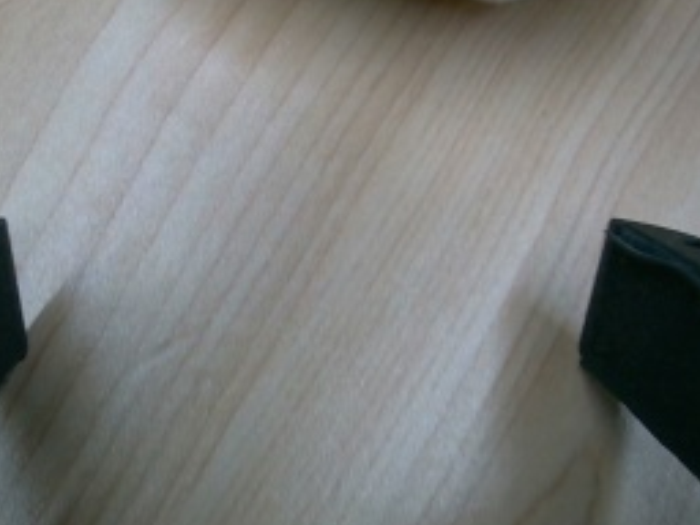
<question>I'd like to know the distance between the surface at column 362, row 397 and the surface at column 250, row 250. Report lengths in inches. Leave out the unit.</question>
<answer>1.2</answer>
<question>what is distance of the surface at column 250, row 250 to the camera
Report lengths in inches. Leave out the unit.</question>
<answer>4.0</answer>
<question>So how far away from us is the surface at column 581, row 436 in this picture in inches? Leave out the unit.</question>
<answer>3.9</answer>
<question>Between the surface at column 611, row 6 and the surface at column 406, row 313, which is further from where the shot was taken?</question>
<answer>surface at column 611, row 6</answer>
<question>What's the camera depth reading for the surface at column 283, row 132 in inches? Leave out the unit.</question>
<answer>4.4</answer>
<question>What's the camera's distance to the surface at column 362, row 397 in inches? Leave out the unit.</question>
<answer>3.7</answer>
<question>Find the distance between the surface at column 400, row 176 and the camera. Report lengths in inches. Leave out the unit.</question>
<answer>4.4</answer>
